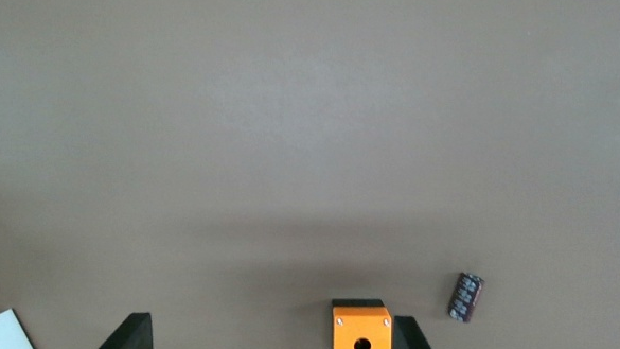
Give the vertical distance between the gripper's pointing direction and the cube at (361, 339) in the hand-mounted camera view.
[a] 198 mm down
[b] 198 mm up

a

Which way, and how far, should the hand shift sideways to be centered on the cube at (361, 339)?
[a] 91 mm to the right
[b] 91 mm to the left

a

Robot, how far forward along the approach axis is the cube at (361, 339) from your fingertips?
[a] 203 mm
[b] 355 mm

b

